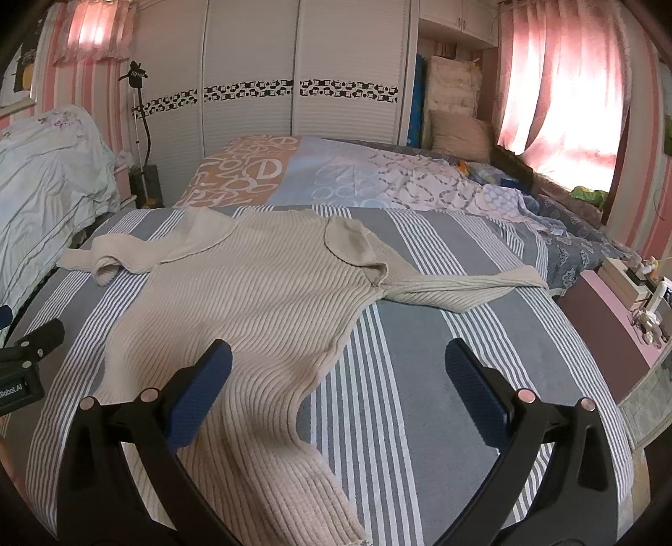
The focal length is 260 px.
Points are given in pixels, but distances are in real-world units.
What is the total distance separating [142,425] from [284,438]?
0.439ft

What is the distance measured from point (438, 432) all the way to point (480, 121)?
276.6 centimetres

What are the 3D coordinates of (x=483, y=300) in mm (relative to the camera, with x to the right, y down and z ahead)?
(223, 47, 348)

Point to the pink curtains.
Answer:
[563, 92]

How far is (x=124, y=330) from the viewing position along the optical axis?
0.238 m

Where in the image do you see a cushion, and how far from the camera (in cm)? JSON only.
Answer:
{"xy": [458, 135], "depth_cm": 200.3}

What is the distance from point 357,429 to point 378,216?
462mm

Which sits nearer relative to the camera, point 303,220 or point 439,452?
point 439,452

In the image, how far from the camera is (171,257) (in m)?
0.378

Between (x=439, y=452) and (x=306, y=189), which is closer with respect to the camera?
(x=439, y=452)

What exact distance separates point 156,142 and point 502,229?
307.5 centimetres

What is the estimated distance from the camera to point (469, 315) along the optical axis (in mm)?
329

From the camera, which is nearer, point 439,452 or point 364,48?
point 439,452

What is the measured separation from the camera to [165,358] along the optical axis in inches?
8.91

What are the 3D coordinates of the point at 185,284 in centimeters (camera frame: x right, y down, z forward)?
(-21.7, 2.1, 32.8)

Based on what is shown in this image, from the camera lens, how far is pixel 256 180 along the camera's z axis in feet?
4.070

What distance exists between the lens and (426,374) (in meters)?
0.252

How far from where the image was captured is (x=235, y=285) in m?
0.333

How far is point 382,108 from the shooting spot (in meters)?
2.050
